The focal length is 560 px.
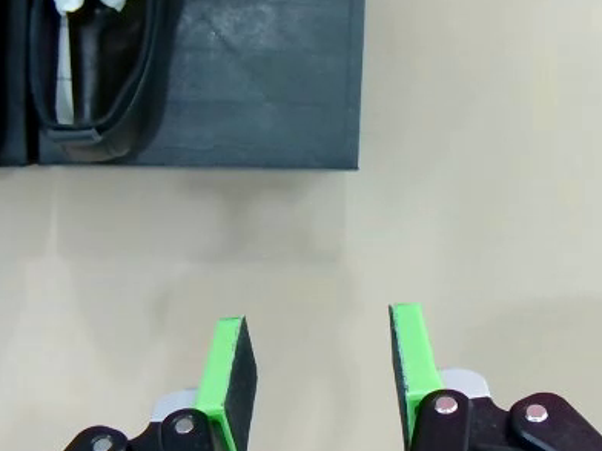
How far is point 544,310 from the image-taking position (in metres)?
0.447

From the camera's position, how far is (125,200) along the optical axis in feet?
1.330

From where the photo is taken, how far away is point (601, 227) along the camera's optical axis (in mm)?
457

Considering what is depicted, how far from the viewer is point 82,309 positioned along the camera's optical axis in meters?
0.398

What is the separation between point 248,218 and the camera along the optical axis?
417 millimetres

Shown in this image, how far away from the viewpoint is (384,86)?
434 millimetres

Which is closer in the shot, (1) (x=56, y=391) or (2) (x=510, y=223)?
(1) (x=56, y=391)

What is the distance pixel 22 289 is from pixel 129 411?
12.5 cm

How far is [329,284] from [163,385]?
149mm

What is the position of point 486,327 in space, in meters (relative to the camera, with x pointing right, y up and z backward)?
(0.152, -0.086, -0.439)

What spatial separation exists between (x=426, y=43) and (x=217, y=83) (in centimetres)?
19.4

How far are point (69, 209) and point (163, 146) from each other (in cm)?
10.9

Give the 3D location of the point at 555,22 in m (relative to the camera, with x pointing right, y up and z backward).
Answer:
(0.237, 0.187, -0.458)

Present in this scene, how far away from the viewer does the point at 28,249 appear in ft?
1.293

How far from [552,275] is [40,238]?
0.420m

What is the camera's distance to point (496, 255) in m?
0.442

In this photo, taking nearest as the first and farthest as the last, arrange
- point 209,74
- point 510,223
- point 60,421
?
1. point 209,74
2. point 60,421
3. point 510,223

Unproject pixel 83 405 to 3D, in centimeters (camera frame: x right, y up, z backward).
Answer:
(-16.8, -14.1, -39.6)

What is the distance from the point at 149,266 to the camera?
1.333 ft

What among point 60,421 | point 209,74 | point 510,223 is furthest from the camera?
point 510,223

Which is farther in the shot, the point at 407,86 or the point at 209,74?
the point at 407,86

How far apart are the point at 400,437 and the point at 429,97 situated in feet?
0.915

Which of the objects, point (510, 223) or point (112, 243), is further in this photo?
point (510, 223)
